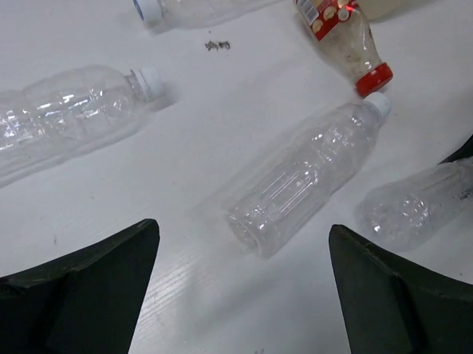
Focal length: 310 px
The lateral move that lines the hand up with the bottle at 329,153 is 73 millimeters to the right.
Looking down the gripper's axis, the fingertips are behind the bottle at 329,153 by 132 millimeters.
